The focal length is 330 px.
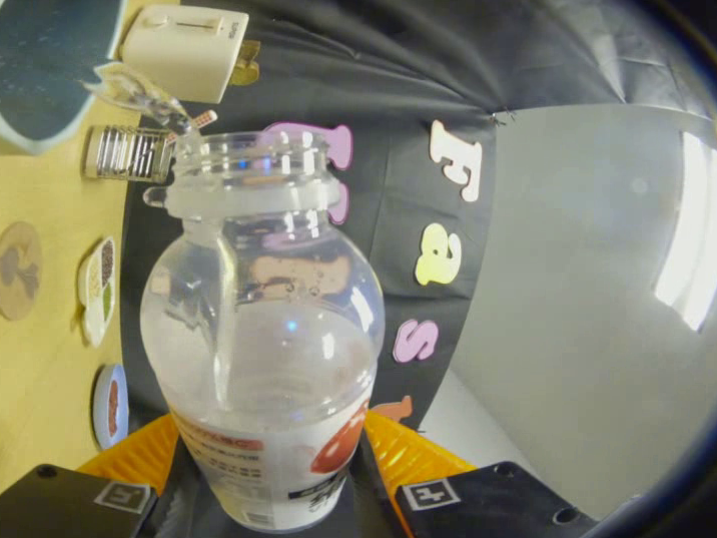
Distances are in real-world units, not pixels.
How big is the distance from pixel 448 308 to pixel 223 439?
1.389 m

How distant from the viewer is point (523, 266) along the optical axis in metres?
1.469

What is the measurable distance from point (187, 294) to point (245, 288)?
0.014 m

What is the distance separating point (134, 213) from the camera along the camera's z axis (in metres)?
0.631

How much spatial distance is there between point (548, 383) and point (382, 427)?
5.593 ft

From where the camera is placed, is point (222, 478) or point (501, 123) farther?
point (501, 123)

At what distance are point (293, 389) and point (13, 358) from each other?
0.729ft

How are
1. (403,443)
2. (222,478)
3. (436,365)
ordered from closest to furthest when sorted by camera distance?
1. (222,478)
2. (403,443)
3. (436,365)

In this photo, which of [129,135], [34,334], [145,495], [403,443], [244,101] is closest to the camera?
[145,495]

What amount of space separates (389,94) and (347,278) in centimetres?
114.2

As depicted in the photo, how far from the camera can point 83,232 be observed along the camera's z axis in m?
0.276

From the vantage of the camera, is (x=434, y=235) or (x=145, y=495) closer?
(x=145, y=495)

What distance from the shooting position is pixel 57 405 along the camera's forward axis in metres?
0.187

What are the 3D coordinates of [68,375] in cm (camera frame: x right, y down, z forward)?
(-29.7, 13.2, 22.7)

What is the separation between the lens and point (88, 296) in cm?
27.9

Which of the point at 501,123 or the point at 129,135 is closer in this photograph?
the point at 129,135

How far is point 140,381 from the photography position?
2.216 ft

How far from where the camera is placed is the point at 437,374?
1463mm

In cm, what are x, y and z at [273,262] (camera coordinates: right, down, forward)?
(-1.9, -0.2, 7.1)

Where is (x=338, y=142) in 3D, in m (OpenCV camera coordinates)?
(-0.042, -0.432, 0.921)

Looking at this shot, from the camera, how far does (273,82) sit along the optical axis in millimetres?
765

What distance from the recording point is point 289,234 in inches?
2.89

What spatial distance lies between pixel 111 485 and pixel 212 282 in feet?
0.232
